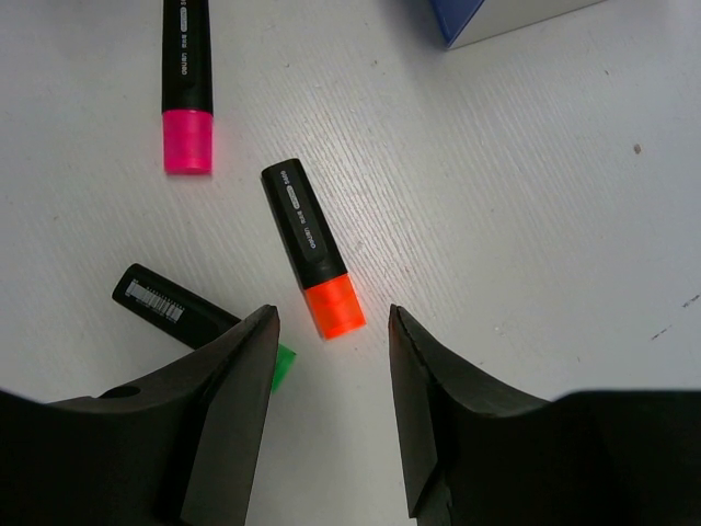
Tell me the distance between the camera and the spot at pixel (645, 23). Give it in inches.
Answer:
11.4 inches
The spot at pixel (678, 38) is how far from the spot at pixel (100, 146)? Give it in inches.
Answer:
15.0 inches
For this image, determine the depth of the spot at pixel (273, 402). Give it in inches.
Answer:
10.0 inches
How far into the scene is the spot at pixel (278, 397), counting from the camera? Give it in inches.
Answer:
10.1 inches
